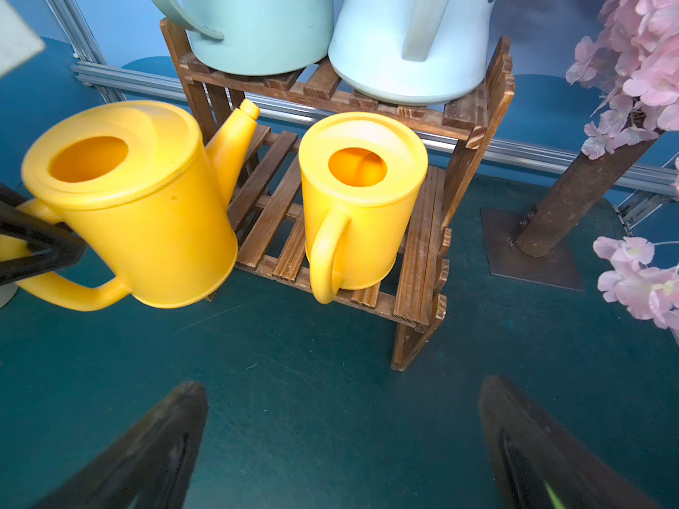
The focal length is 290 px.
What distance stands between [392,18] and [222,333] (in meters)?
0.388

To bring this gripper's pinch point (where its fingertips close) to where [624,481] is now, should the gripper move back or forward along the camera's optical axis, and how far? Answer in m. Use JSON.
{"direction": "back", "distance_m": 0.034}

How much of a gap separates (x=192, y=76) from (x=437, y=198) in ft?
0.982

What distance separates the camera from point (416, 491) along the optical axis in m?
0.326

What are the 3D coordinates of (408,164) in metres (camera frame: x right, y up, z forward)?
(0.048, 0.060, 0.201)

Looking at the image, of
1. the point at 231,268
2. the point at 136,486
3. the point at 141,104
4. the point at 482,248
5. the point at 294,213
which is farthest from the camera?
the point at 482,248

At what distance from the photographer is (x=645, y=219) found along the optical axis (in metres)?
0.571

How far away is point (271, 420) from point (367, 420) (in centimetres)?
11.6

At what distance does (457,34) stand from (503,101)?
0.185 feet

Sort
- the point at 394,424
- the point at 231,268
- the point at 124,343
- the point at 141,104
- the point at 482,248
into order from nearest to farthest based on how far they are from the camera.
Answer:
the point at 141,104 < the point at 231,268 < the point at 394,424 < the point at 124,343 < the point at 482,248

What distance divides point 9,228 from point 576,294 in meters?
0.636

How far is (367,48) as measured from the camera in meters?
0.217

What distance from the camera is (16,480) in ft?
0.997

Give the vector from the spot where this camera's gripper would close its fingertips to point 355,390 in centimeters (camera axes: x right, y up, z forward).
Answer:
(1.9, -11.5, 27.8)

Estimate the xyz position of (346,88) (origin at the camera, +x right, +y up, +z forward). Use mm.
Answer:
(6, 148, 266)

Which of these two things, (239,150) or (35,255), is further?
(239,150)

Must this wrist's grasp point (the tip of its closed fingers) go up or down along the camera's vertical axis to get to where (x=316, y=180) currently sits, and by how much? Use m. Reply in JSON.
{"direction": "up", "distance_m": 0.093}

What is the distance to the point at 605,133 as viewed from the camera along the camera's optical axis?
0.310m

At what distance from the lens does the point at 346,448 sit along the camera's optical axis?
1.120 ft

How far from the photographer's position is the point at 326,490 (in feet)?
1.051

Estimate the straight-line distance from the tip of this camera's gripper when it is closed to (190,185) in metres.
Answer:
0.153

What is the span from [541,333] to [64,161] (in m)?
0.551

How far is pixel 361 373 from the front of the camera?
38.6cm

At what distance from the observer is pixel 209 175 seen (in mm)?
196

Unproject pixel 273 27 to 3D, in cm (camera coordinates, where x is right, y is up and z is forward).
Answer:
(-5.4, 17.1, 22.0)

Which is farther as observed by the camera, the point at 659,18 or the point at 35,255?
the point at 659,18

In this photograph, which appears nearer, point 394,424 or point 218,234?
point 218,234
